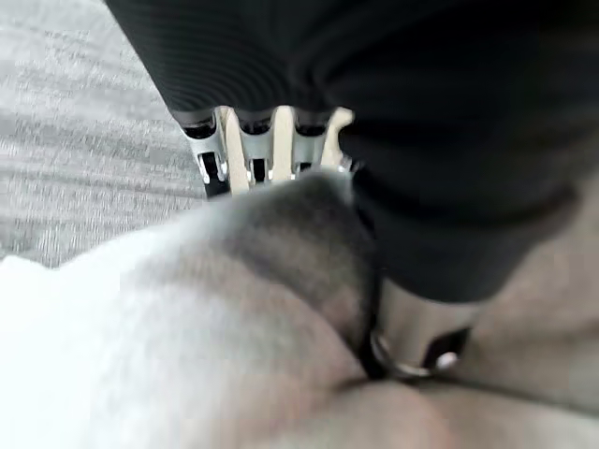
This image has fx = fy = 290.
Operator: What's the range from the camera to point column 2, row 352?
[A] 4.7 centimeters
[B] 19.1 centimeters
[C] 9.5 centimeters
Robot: C
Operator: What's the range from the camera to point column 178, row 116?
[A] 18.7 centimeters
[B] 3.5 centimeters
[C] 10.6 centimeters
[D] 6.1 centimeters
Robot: C
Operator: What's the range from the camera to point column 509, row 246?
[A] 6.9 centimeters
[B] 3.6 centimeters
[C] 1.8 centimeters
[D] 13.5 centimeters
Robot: A
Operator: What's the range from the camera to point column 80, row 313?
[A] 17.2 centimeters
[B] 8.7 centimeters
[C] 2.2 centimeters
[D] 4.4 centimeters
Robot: B
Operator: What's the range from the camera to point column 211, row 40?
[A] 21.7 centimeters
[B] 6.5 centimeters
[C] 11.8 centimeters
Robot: B
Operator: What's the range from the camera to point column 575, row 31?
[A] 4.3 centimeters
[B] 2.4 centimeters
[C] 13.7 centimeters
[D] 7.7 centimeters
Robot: A
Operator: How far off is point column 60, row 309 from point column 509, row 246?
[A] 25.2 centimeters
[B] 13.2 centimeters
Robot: B
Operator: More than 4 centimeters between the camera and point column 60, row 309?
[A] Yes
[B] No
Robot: A
